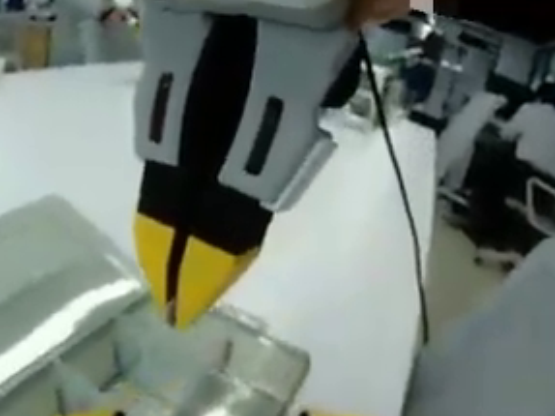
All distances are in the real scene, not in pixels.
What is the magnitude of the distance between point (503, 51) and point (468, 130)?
13.886 feet

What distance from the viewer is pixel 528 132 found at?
7.383 ft

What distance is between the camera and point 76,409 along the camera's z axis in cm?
19.2

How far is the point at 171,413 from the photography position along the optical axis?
23.2 cm

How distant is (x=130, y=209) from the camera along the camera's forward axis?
0.45 metres

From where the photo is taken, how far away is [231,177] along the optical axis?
139 millimetres

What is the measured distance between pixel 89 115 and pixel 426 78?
15.577 ft

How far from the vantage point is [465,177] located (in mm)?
2712

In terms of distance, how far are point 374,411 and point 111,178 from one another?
1.394ft

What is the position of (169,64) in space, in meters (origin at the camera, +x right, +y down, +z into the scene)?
(-0.038, -0.054, 0.142)

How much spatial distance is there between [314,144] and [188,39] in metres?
0.06

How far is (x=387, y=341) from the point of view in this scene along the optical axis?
1.183 feet

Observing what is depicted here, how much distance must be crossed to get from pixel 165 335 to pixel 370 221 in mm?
395

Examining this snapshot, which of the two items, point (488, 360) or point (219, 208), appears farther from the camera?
point (488, 360)

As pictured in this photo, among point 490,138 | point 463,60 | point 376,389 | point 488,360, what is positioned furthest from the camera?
point 463,60

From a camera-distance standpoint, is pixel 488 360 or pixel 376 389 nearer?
pixel 488 360

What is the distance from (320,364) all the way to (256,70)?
25.3 cm

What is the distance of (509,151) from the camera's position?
2371 millimetres

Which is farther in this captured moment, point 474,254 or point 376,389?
point 474,254

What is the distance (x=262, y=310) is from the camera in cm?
35.7

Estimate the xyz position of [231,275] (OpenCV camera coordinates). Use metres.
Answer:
(-0.016, 0.024, 0.146)

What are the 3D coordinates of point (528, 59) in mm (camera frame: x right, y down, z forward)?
(3298, -1914, 4305)

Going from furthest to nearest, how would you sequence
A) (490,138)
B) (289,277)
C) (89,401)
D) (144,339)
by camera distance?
(490,138), (289,277), (144,339), (89,401)
